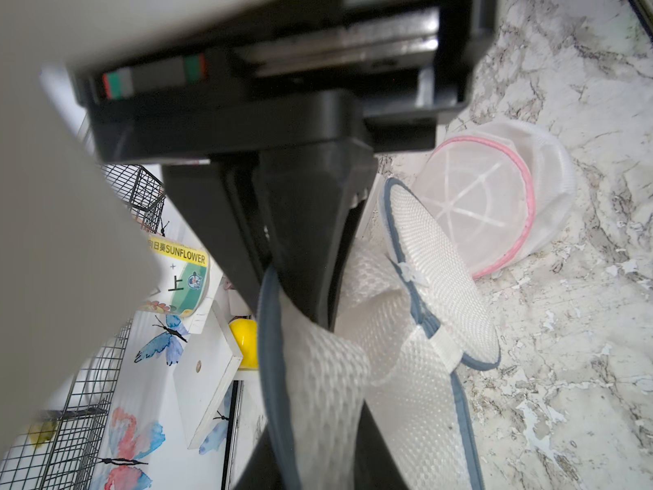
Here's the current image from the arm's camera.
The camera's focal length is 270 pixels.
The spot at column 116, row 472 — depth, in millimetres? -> About 465 mm.
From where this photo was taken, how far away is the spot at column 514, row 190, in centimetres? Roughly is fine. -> 29 cm.
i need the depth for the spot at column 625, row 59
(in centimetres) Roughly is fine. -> The depth is 31 cm.
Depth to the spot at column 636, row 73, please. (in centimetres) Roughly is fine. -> The depth is 30 cm.
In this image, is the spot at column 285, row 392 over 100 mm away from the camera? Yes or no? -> No.
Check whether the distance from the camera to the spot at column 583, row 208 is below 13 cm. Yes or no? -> No.
